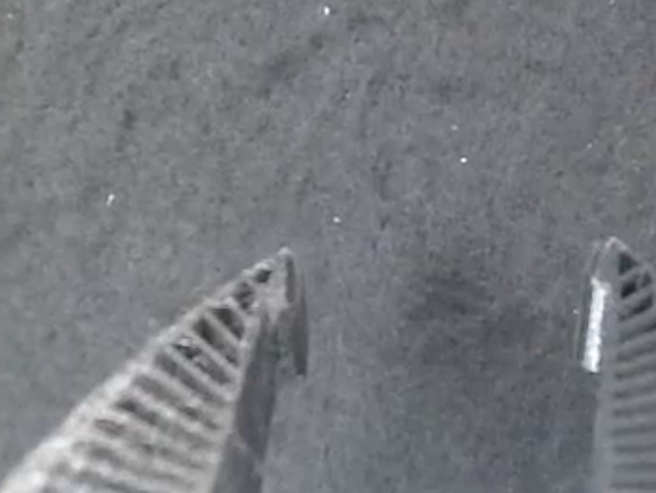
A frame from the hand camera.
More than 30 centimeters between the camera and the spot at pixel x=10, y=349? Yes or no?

no

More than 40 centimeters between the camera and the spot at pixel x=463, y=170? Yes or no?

no

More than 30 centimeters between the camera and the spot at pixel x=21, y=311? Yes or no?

no

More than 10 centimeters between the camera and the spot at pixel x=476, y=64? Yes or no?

yes

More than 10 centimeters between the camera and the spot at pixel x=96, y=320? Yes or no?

yes

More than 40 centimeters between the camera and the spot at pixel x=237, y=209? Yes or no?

no

